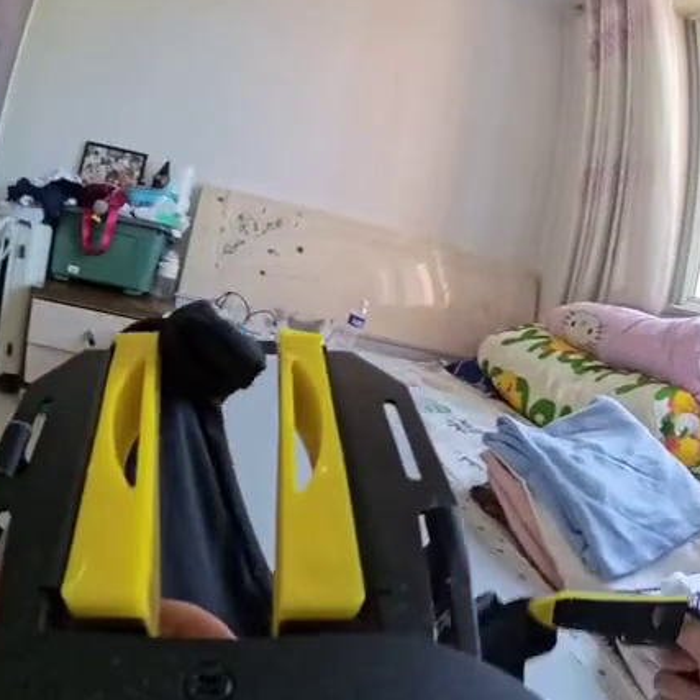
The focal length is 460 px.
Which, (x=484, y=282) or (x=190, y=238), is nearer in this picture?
(x=190, y=238)

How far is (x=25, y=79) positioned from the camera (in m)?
1.806

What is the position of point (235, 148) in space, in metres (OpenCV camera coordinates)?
(-0.584, -1.098, 2.290)

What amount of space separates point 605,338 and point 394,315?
1207 millimetres

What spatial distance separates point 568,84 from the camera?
2.759 metres

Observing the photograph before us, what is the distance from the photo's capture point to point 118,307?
1.790 metres

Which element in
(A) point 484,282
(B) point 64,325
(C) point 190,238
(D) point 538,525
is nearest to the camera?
(D) point 538,525

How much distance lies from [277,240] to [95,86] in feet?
4.417

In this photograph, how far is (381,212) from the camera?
8.590 feet

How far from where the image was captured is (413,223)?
269.5 cm

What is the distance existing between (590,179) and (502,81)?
2.769 feet

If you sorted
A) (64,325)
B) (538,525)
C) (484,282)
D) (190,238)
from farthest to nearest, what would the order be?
(484,282)
(190,238)
(64,325)
(538,525)

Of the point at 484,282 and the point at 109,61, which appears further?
the point at 484,282

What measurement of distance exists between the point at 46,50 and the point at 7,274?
1.385 m

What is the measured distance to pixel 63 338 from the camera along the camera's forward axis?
167.2 cm

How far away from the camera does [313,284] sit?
2.523 m

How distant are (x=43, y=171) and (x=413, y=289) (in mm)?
2226

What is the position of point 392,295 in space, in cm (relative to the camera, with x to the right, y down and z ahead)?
(25.3, -30.8, 269.1)

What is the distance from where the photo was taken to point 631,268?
2209 mm

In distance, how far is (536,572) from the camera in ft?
2.366

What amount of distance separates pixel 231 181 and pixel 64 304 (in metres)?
1.144

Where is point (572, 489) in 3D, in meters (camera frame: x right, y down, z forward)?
(0.400, 0.240, 0.764)

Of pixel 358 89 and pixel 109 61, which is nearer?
pixel 109 61
